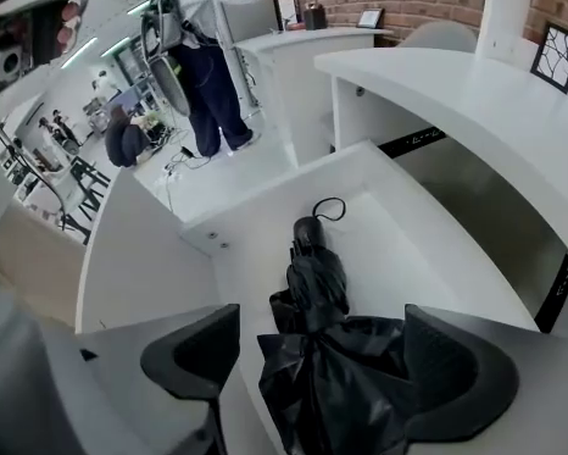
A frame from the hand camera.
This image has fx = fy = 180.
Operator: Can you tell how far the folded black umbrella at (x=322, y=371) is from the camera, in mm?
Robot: 136 mm
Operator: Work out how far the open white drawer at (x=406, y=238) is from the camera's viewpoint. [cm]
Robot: 22.6 cm
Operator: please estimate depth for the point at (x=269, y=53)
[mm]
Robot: 505 mm
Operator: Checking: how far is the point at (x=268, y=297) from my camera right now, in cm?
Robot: 25.5 cm
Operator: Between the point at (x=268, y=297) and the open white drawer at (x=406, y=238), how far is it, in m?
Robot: 0.213 m
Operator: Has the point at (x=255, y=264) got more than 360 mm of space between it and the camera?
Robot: No
